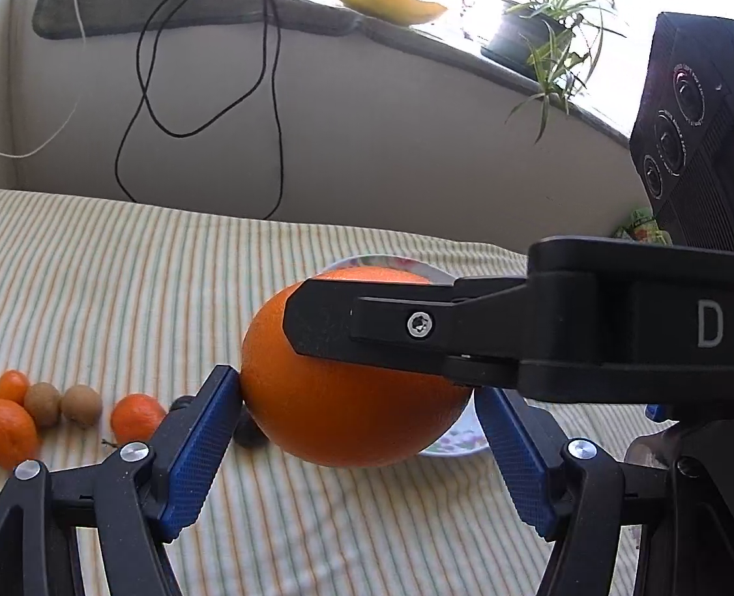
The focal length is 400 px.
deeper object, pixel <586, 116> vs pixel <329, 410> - Pixel <586, 116>
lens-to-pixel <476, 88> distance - 50 cm
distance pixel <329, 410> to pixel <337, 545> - 14 cm
